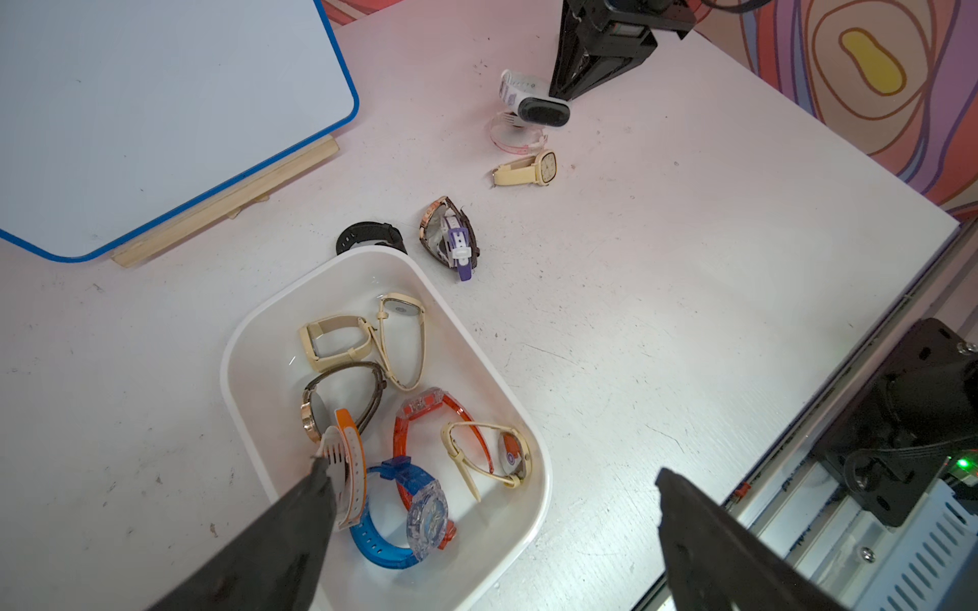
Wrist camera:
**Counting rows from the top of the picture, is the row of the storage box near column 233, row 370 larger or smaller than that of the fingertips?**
smaller

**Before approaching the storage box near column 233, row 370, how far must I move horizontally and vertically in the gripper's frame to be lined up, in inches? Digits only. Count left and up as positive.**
7.5, -2.7

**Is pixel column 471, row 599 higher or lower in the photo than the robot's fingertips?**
lower

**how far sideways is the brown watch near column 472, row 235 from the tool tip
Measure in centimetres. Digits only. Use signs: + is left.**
1.8

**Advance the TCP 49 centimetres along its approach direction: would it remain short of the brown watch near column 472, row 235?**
no

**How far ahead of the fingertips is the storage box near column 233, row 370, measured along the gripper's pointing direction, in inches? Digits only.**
5.6

